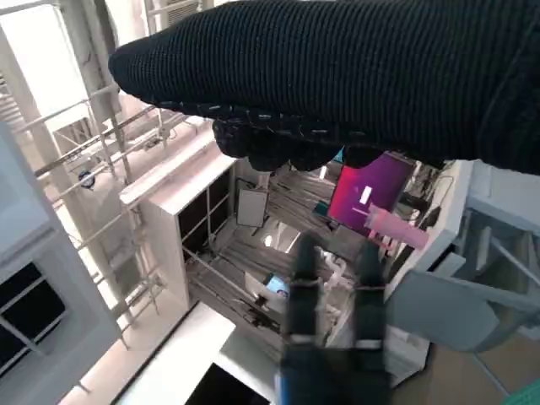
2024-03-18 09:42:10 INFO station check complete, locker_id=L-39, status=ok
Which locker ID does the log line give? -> L-39
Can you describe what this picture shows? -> A tilted view of a cluttered indoor space with white furniture and metal rails, a lit pink and purple screen, a pink cylindrical object, dark gripper fingers and a black ribbed glove across the top.
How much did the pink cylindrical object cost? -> The photo can't tell me that.
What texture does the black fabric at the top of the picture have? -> Fine ribbed lines
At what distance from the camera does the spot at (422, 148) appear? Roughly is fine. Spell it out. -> Seven centimetres
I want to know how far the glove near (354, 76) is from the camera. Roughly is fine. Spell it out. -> Six centimetres
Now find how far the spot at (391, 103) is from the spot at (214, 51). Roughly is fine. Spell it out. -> Four centimetres
